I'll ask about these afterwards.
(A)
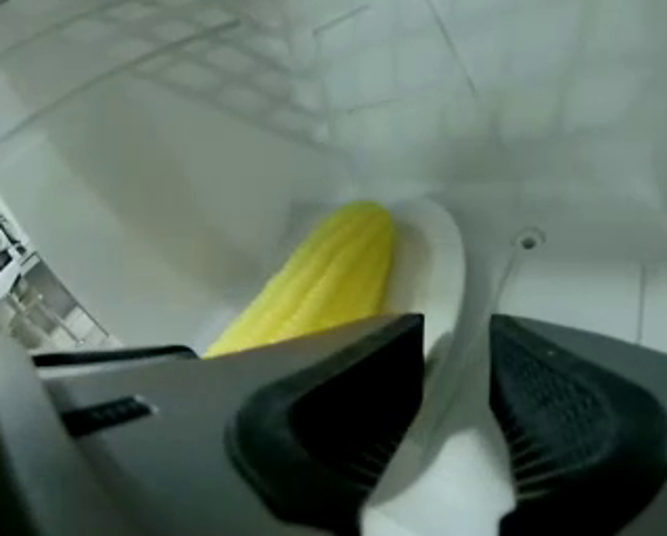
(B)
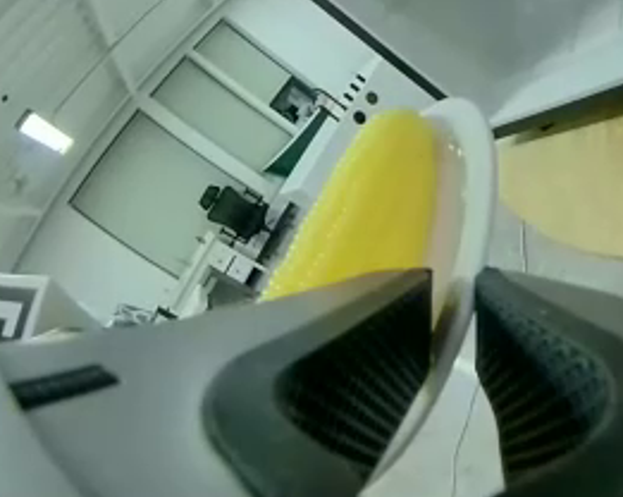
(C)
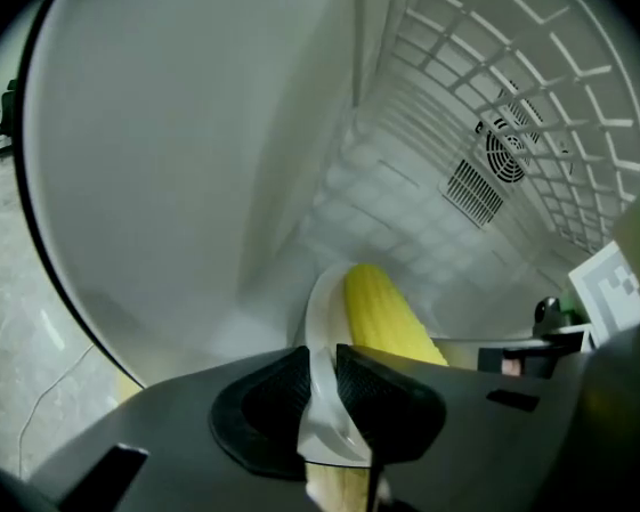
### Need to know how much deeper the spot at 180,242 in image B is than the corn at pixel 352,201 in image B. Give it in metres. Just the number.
5.162

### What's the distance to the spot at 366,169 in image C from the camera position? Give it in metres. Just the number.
0.180

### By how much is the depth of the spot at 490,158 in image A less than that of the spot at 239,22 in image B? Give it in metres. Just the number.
4.586

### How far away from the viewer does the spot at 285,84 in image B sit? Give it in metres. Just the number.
5.117

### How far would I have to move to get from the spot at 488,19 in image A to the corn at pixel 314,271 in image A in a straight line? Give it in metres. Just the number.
0.142

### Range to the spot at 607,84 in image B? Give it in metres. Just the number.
0.210

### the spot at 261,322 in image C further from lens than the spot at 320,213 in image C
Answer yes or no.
No.

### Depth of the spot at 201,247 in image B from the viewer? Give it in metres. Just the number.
5.060

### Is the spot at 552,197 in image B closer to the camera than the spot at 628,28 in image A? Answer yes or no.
No.

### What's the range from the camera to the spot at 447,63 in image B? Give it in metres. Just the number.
0.349

